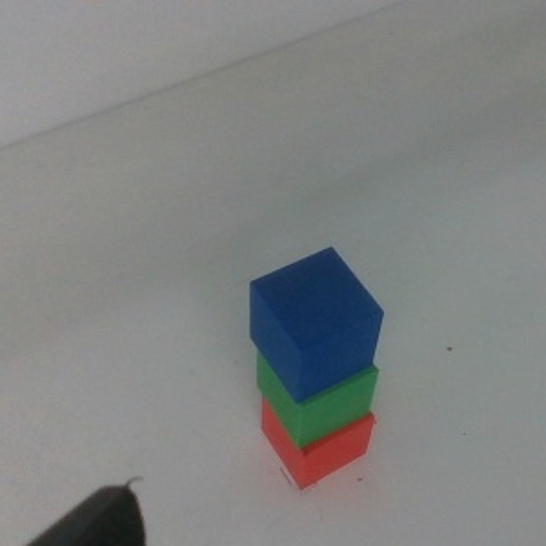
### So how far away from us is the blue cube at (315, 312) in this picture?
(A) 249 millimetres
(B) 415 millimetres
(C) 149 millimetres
B

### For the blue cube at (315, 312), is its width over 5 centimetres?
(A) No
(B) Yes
B

